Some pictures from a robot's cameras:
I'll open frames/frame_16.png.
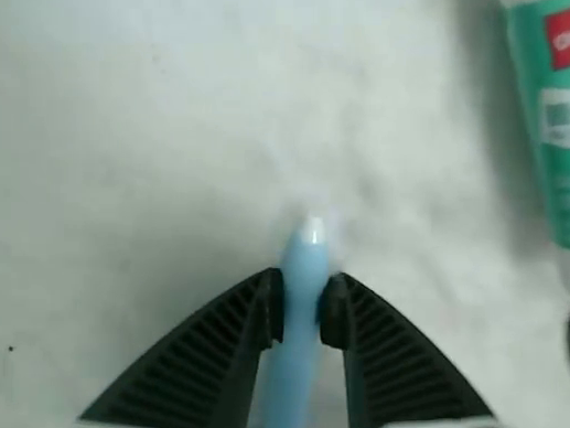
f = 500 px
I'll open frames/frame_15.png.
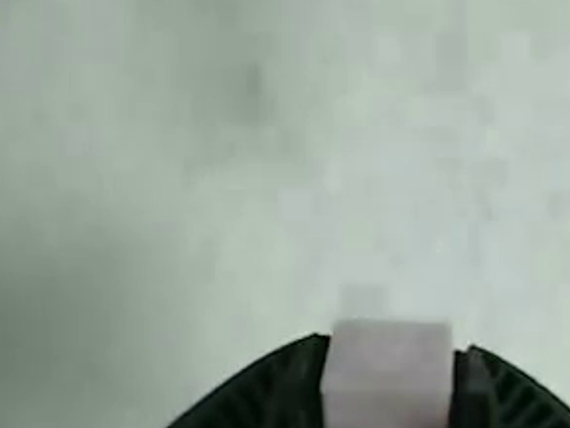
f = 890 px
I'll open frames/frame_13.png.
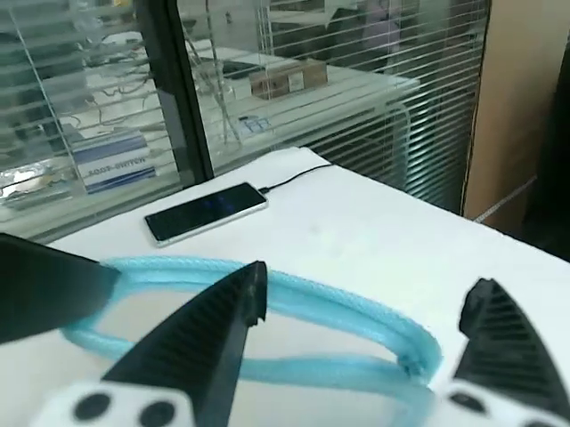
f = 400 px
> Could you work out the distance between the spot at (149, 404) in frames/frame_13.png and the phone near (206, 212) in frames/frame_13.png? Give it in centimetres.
Roughly 51.0 cm.
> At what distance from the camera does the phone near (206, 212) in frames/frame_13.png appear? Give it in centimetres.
57.1 cm from the camera.
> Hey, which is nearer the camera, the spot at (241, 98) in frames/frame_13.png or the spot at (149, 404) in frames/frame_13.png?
It looks like the spot at (149, 404) in frames/frame_13.png is nearer.
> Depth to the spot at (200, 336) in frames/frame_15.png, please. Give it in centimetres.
Roughly 23.1 cm.
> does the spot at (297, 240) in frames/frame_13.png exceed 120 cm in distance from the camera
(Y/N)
N
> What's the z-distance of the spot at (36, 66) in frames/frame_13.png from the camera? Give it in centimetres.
Looks like 55.5 cm.
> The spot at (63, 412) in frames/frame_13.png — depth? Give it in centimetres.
It's 6.8 cm away.
